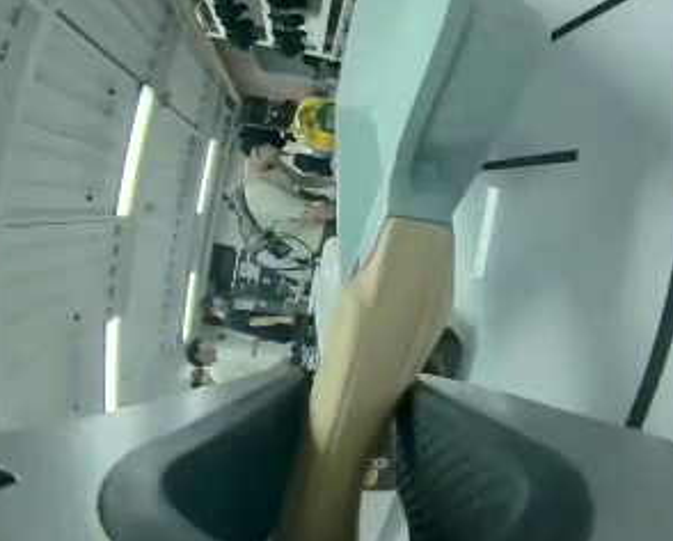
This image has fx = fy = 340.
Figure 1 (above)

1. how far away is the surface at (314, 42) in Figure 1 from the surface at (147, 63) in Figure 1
2.24 metres
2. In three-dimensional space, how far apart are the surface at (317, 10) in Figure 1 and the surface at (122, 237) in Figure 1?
3.34 metres
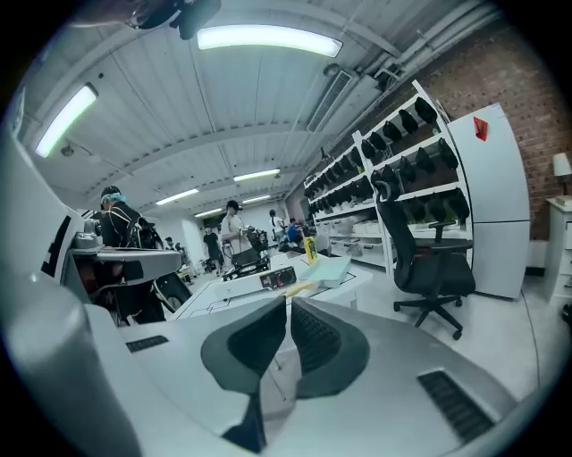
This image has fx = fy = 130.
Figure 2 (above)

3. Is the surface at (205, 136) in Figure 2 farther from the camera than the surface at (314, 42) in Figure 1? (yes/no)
No
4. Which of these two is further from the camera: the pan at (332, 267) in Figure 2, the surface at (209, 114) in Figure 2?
The surface at (209, 114) in Figure 2
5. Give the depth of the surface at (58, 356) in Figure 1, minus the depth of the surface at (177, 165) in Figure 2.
0.51 metres
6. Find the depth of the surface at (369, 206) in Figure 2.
1.74 metres
